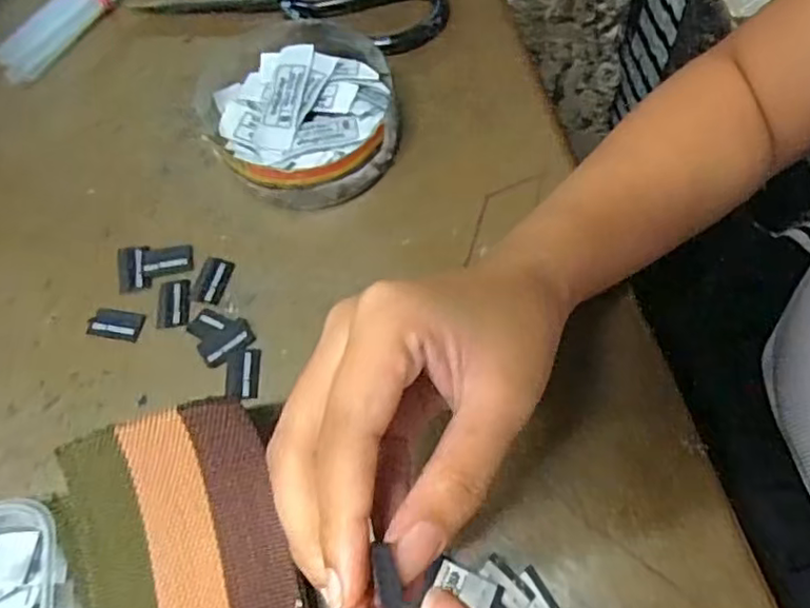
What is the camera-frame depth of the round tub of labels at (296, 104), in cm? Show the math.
Edge pixels: (197, 112), (400, 113)
Actual span across the view ~ 10.9 cm
Span in pixels = sqrt((400 - 197)**2 + (113 - 112)**2) = 203 px
Focal length ~ 650 px
Depth = focal length * actual span / span in pixels = 650 * 10.9 / 203 = 34.9 cm
